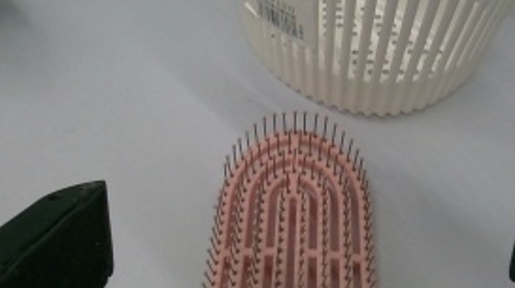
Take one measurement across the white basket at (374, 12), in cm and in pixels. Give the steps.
Actual size ≈ 12.9 cm
Edge pixels: (244, 26), (498, 26)
Size in the image = 498 - 244 = 254 px
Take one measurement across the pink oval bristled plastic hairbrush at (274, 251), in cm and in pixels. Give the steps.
Actual size ≈ 7.3 cm
Edge pixels: (210, 251), (372, 251)
Size in the image = 372 - 210 = 162 px
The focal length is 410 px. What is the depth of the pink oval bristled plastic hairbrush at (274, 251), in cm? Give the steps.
Depth = focal length × actual size / size in the image = 410 × 7.3 / 162 = 18.5 cm
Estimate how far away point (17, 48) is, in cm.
28.5
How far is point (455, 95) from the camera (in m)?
0.231
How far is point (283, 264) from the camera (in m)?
0.175
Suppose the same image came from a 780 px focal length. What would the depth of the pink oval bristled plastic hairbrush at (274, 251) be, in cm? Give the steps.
Depth = focal length × actual size / size in the image = 780 × 7.3 / 162 = 35.1 cm
